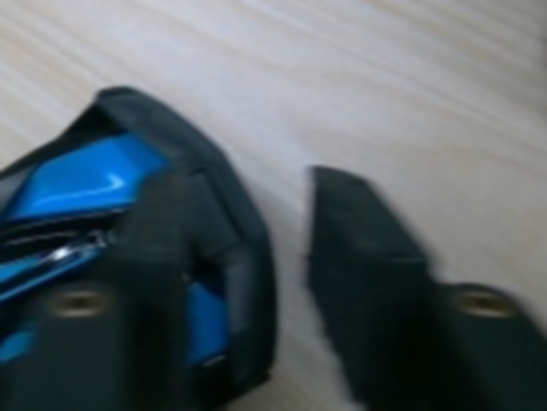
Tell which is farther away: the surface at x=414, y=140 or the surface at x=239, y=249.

the surface at x=414, y=140

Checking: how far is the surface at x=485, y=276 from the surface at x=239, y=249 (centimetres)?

7.5 cm

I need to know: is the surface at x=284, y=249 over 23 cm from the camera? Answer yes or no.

no

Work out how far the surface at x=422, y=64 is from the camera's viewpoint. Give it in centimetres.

16.7 cm

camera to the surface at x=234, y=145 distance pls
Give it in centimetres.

15.4 cm

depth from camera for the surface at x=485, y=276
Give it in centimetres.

14.3 cm

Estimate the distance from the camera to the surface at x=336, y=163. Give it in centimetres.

15.3 cm

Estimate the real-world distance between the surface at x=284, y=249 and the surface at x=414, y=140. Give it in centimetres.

4.7 cm

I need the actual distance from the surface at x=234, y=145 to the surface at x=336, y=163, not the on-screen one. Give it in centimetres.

2.8 cm

